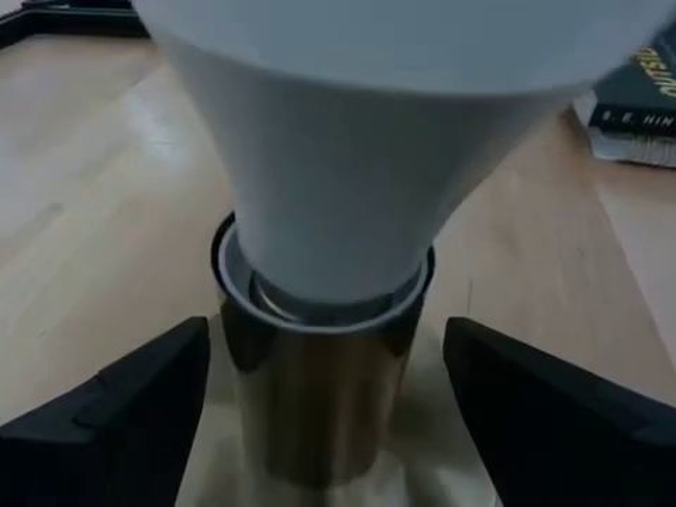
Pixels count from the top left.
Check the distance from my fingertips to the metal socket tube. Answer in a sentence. From the fingertips, the distance to the metal socket tube comes to 19 mm.
